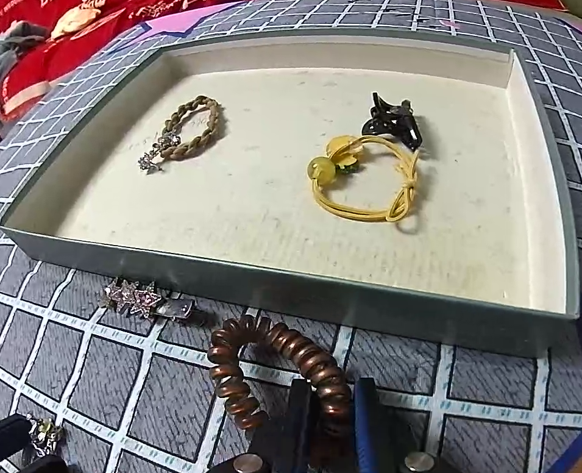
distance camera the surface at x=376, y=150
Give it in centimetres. About 19.5 centimetres from the camera.
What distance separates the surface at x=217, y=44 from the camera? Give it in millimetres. Close to 286 millimetres.
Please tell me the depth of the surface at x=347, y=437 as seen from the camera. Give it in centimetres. It's roughly 10.8 centimetres from the lens.
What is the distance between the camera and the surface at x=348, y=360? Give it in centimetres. About 13.0 centimetres.
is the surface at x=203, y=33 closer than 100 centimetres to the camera yes
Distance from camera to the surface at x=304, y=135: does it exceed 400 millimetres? no
